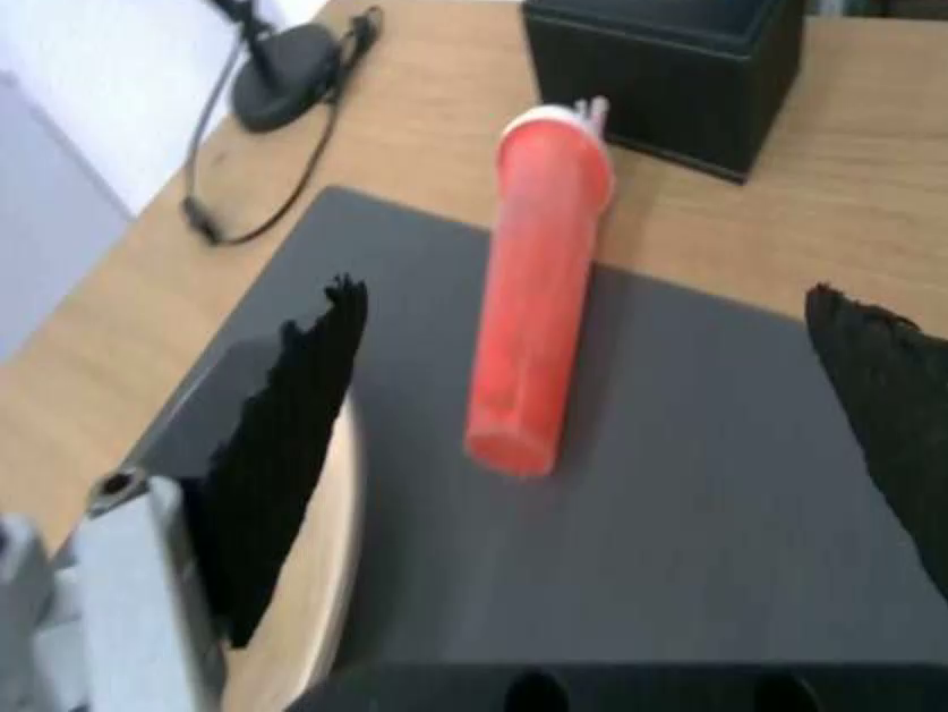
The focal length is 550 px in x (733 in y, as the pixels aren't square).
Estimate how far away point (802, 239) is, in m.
0.397
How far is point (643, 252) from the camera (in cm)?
42.7
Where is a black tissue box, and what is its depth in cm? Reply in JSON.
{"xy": [692, 67], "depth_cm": 40.0}
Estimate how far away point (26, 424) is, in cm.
49.7
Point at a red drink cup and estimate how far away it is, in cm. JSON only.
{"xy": [556, 177], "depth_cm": 37.9}
